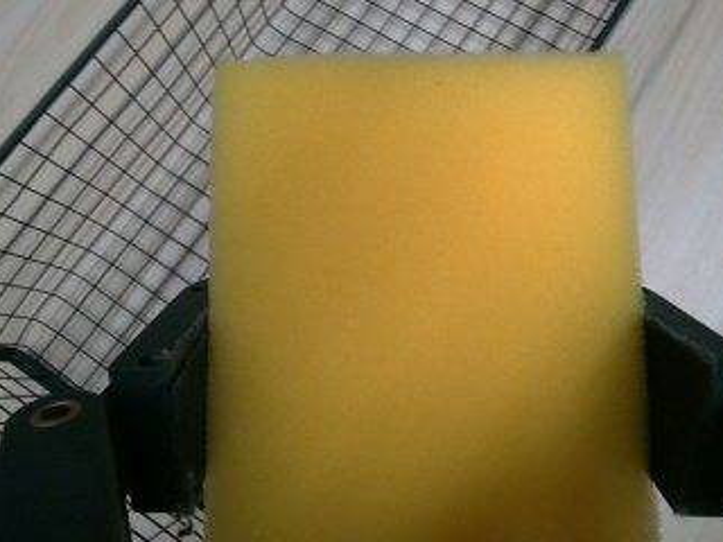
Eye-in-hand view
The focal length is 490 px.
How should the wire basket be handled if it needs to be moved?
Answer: It is advisable to grasp the basket by its thicker rim rather than by the thin mesh wires, which may bend or snag.
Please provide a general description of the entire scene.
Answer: A yellow, rectangular foam block is held between two black gripper jaws and fills much of the view. Behind it is a dark wire mesh basket, which rests on a pale surface with a faint wood-like grain.
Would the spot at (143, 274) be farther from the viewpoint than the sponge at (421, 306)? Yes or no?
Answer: yes
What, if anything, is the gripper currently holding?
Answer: The gripper is holding a yellow sponge between its jaws.
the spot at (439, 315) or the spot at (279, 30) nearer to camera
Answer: the spot at (439, 315)
